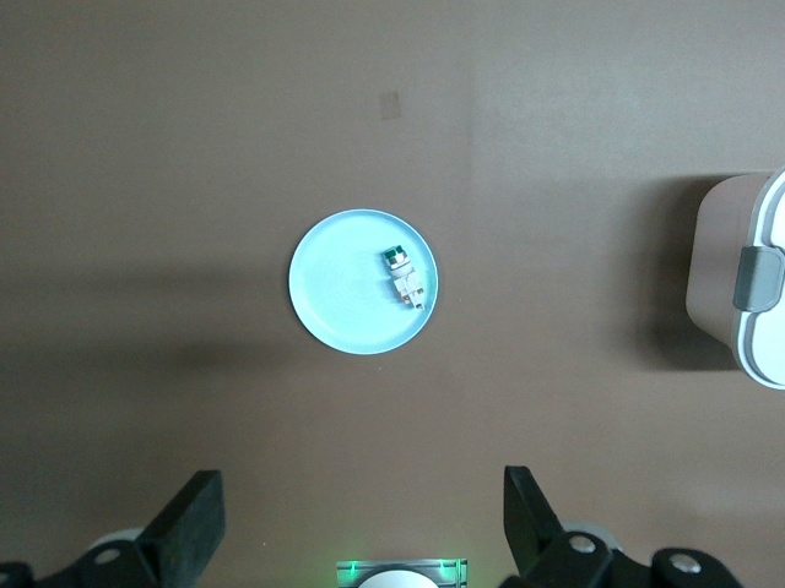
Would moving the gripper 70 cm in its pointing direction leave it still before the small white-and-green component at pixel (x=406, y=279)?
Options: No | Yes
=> No
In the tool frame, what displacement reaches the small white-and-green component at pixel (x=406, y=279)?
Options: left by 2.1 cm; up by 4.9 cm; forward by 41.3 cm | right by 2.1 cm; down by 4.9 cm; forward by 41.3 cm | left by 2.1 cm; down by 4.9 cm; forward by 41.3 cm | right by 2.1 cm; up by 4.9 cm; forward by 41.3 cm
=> right by 2.1 cm; up by 4.9 cm; forward by 41.3 cm
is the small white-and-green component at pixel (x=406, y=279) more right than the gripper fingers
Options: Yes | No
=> Yes
